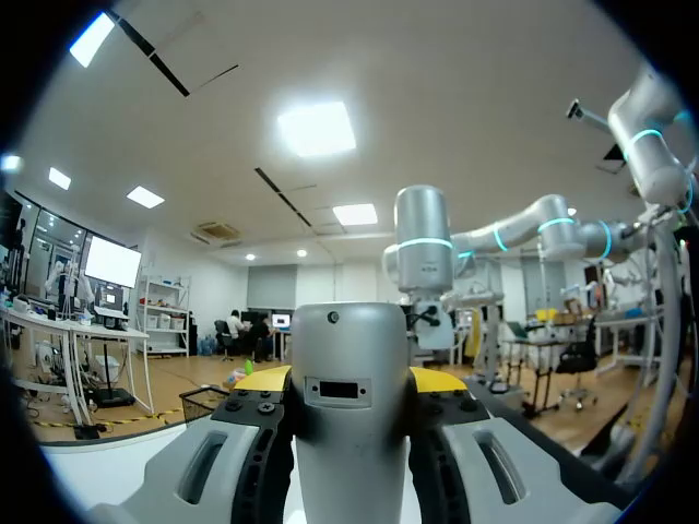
Measured from the camera, the spot at pixel x=545, y=275 is 3.49 m away.
The straight-line distance between the spot at pixel x=268, y=352 and the spot at pixel x=232, y=203 is 3.26 m.
Measured in 3D, the distance from the spot at pixel x=197, y=310 to the spot at pixel x=545, y=275 is 7.50 m.
From where the picture was taken, the spot at pixel x=362, y=88 is about 1.42 m away.
The spot at pixel x=268, y=352 lies at roughly 4.66 m from the camera.
The distance from the camera to the spot at pixel x=283, y=265 is 5.59 m.
Comparing the spot at pixel x=320, y=264 and the spot at pixel x=232, y=203, the smaller distance from the camera belongs to the spot at pixel x=232, y=203.
From the lens, the spot at pixel x=197, y=310 is about 4.32 m away.
